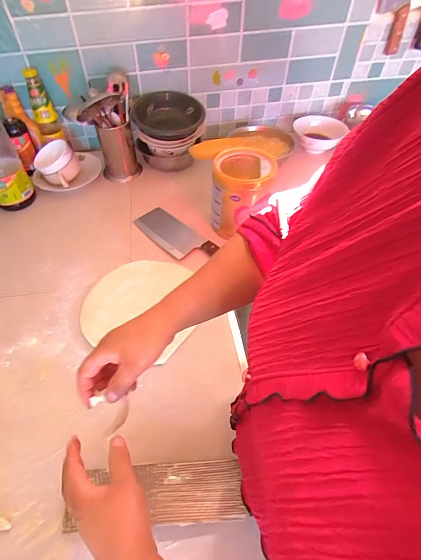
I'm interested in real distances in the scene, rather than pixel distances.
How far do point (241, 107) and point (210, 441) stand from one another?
0.870 metres

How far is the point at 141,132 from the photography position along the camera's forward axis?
77.8 centimetres

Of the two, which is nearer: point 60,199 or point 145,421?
point 145,421

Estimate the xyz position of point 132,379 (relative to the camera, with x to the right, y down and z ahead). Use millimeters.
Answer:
(-86, 104, 339)

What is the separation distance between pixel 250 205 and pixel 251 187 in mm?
43

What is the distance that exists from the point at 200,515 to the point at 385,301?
0.385 meters

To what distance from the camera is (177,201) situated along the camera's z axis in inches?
34.97

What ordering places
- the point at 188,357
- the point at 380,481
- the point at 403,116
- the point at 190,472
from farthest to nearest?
the point at 188,357, the point at 190,472, the point at 403,116, the point at 380,481

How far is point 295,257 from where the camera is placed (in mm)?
283

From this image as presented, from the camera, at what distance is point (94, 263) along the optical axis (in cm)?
69.0

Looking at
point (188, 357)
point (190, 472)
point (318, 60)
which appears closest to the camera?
point (190, 472)

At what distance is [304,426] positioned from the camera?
231mm

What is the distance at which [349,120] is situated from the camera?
89.7cm

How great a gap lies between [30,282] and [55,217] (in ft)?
0.681

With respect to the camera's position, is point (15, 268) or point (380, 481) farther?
point (15, 268)

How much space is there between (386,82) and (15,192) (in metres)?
1.099

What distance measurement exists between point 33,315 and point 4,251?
228mm

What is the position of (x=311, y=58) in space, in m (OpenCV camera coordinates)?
(0.273, -0.613, 0.829)

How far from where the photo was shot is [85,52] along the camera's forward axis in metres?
0.761

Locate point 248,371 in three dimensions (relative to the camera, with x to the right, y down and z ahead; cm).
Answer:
(3.1, 7.8, 28.9)

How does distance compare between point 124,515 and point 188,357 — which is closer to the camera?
point 124,515

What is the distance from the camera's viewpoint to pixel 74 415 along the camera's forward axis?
1.667 feet

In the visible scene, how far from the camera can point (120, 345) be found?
0.336m
